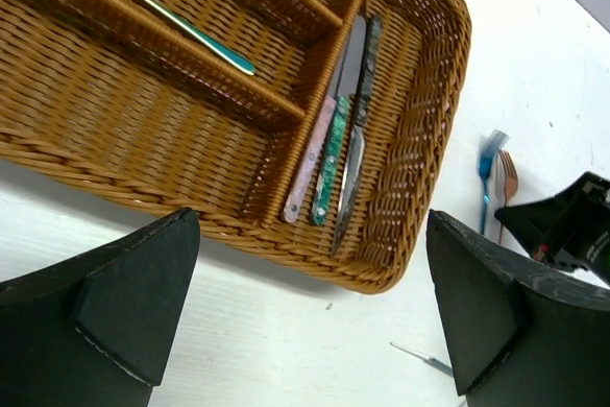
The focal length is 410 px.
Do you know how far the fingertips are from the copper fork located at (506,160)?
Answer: 16.4 inches
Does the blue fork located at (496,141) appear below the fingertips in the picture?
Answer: No
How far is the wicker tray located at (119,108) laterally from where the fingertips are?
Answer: Left: 5.4 inches
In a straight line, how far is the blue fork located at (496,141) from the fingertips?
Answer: 16.0 inches
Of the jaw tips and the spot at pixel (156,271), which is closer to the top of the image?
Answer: The jaw tips
